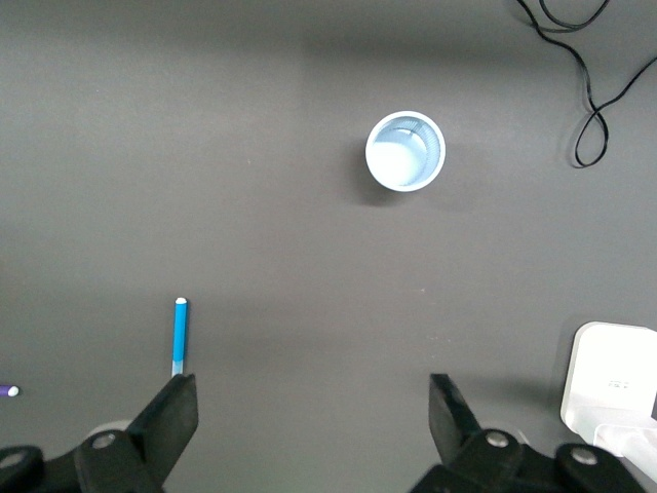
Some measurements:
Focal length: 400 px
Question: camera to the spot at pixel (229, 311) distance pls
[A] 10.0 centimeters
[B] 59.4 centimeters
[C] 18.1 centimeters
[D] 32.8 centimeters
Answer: B

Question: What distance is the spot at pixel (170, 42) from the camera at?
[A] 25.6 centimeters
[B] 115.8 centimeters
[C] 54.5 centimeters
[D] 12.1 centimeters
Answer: C

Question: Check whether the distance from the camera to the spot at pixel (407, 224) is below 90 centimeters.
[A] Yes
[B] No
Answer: A

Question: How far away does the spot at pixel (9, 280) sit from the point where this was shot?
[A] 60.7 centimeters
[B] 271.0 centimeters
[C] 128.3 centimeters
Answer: A

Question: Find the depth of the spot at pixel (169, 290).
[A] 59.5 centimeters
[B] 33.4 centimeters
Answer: A

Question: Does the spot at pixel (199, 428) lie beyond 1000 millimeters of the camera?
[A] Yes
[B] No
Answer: B

